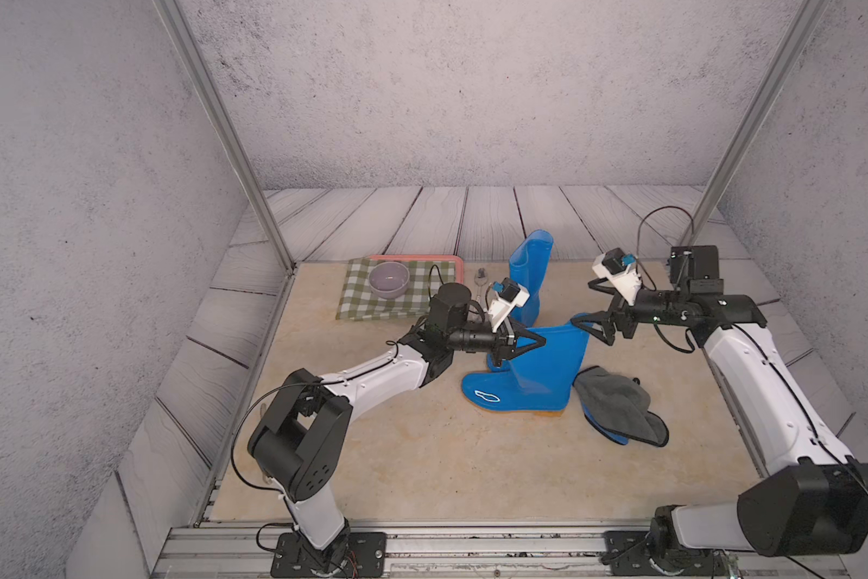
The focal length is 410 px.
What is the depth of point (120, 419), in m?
0.65
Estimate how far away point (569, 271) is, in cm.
121.2
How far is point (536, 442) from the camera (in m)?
0.88
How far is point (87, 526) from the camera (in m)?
0.60
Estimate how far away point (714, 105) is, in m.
0.92
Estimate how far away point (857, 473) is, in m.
0.40
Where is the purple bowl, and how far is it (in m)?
(386, 280), 1.142 m
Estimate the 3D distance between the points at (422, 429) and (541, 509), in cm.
29.1
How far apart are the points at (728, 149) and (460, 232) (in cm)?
69.6
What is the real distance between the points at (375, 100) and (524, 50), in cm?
33.3
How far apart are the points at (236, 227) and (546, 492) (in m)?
0.93
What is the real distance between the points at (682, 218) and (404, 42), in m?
0.86
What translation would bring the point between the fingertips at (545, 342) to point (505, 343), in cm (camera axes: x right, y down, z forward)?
-7.9, -0.5, -5.6
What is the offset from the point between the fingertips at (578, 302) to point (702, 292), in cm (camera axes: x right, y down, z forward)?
13.6, -1.9, -15.6
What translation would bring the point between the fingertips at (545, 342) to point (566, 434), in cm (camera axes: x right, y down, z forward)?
7.6, 21.9, 14.2
